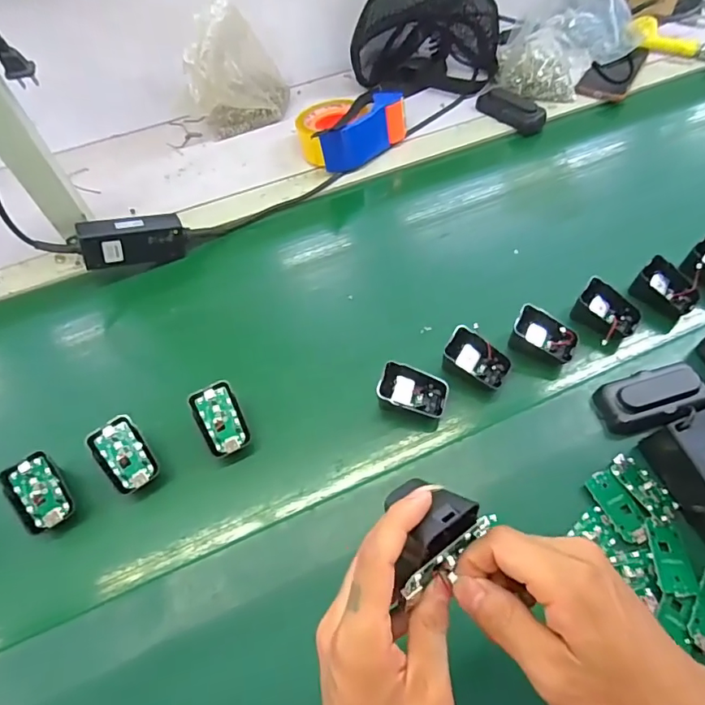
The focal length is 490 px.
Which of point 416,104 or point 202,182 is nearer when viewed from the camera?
point 202,182

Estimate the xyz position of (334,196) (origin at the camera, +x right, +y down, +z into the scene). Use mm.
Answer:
(-27, -240, 746)

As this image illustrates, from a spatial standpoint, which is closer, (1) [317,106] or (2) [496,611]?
(2) [496,611]

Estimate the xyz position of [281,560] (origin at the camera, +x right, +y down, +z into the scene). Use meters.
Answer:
(-0.062, 0.183, 0.435)

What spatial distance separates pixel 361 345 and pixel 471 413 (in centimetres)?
27.7

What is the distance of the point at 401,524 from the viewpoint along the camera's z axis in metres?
0.242

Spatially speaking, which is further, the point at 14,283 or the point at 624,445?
the point at 14,283

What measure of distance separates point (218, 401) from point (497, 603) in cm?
32.8

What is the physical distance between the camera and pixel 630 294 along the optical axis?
1.846ft

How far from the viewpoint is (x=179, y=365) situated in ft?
2.249

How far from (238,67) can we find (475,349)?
0.556 meters

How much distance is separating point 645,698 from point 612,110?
847 millimetres

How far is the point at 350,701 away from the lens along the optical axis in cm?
22.0

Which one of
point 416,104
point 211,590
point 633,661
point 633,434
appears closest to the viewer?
point 633,661

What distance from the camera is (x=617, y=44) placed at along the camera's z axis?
65.6 centimetres

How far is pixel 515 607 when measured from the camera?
0.797 ft

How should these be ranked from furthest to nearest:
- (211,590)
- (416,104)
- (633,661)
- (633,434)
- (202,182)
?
(416,104)
(202,182)
(633,434)
(211,590)
(633,661)

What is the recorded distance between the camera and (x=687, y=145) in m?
0.767

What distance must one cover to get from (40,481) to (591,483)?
0.510 metres

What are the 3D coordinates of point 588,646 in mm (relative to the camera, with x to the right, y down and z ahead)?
(107, 133, 220)

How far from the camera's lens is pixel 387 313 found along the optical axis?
74.1cm

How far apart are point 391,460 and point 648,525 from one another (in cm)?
23.3

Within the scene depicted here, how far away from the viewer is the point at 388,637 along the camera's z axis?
228 millimetres
